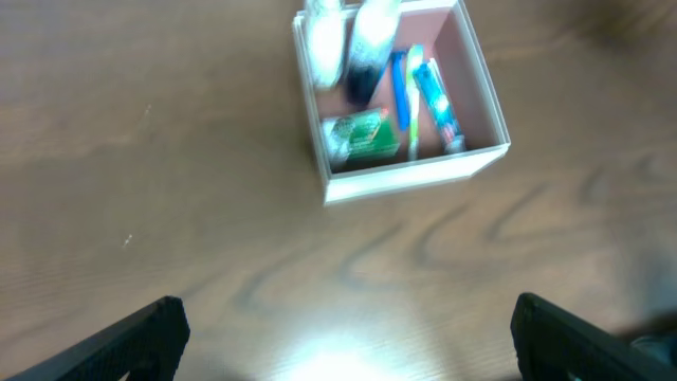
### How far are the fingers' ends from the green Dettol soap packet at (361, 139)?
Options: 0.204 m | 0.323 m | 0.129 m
0.323 m

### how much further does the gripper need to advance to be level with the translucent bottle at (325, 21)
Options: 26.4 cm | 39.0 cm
26.4 cm

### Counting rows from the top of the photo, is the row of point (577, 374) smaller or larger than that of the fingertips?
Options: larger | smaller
larger

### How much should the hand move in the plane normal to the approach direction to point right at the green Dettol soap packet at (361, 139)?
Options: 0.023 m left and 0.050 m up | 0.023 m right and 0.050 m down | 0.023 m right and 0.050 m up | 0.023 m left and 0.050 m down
0.023 m right and 0.050 m down

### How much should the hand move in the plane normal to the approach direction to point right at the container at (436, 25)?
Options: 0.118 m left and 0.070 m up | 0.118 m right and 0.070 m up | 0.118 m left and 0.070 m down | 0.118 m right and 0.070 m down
0.118 m right and 0.070 m up

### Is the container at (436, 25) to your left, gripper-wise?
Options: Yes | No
No

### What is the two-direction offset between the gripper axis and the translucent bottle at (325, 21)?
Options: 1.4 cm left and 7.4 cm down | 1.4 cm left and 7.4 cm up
1.4 cm left and 7.4 cm up

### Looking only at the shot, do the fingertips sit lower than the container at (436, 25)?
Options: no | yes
yes

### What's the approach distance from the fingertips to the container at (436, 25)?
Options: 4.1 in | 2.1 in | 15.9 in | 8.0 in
15.9 in

